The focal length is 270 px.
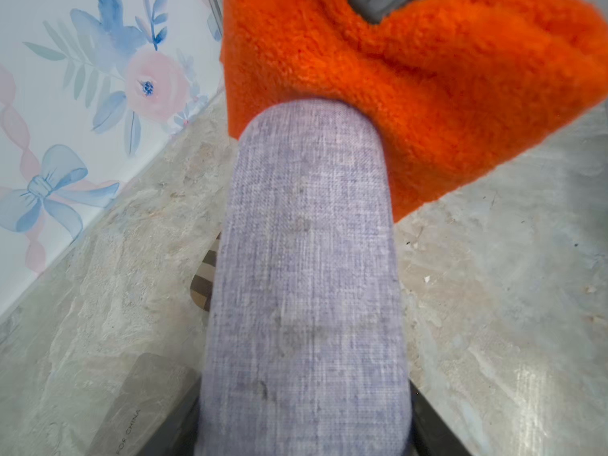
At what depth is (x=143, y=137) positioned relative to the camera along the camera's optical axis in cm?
55.1

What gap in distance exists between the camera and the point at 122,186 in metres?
0.532

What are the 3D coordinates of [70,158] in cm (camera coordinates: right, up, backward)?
(-39.1, 10.9, -45.1)

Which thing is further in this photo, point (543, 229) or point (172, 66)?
point (172, 66)

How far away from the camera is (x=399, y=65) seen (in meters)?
0.097

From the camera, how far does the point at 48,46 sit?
1.317ft

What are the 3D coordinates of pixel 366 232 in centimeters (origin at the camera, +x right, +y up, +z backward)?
(1.9, -0.1, -8.3)

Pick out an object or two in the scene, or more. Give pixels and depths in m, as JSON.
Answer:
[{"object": "orange cloth", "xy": [424, 88], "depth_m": 0.098}, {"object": "plaid eyeglass case", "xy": [203, 277], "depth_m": 0.323}]

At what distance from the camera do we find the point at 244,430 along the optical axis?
0.068m

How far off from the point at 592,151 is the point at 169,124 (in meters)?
0.731

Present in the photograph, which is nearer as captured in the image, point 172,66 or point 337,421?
point 337,421

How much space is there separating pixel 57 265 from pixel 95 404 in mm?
242

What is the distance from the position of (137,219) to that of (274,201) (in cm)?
46.1

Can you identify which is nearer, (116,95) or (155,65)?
(116,95)

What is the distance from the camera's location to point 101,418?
0.946ft

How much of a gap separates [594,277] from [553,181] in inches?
5.09

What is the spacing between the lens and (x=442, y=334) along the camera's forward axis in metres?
0.276

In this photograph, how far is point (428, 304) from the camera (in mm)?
294
